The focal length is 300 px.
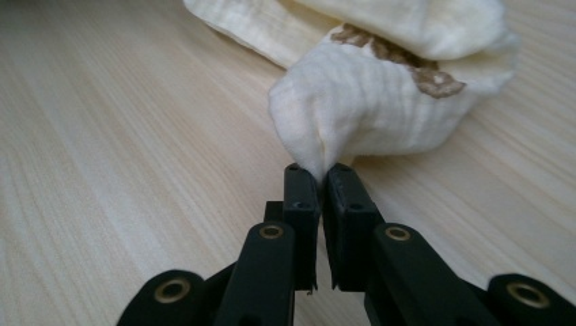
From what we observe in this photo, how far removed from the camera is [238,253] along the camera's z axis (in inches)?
4.84

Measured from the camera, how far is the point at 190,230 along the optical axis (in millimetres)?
128

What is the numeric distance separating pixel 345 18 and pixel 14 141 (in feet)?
0.580

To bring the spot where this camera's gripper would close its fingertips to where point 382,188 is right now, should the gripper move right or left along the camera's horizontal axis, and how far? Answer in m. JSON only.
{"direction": "right", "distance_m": 0.033}

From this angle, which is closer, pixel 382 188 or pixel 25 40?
pixel 382 188

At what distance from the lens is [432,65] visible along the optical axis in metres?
0.107

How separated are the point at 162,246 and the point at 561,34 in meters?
0.233

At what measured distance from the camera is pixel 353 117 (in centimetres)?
9.3

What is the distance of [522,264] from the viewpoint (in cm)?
11.5

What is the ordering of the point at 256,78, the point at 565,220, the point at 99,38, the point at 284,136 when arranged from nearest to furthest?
the point at 284,136 → the point at 565,220 → the point at 256,78 → the point at 99,38

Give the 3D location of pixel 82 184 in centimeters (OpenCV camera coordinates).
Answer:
(-9.9, 1.0, 14.1)

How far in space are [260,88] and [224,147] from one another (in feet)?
0.126

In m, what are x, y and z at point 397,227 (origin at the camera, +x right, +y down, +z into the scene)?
(0.026, 0.015, 0.070)

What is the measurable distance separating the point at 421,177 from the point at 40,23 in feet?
0.823

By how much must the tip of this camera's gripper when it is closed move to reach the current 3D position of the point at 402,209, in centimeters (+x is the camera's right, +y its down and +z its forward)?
(4.1, 1.4, 1.5)

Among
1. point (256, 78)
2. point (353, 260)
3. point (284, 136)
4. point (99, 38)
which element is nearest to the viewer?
point (353, 260)

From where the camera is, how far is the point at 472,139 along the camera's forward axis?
0.139 metres

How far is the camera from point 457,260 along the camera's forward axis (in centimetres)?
11.7

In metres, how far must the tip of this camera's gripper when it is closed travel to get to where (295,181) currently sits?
0.026

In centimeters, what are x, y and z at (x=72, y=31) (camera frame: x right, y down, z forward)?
(-13.7, -8.4, 18.7)

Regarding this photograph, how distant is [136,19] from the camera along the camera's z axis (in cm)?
18.8

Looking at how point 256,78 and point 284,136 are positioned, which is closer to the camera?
point 284,136

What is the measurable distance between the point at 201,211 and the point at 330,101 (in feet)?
0.253

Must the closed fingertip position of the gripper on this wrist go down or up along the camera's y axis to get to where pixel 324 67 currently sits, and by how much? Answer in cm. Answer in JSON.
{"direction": "up", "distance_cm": 3.8}

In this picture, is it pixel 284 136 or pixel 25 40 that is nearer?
pixel 284 136

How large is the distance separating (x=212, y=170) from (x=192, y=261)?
41 millimetres

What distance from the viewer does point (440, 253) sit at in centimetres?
11.9
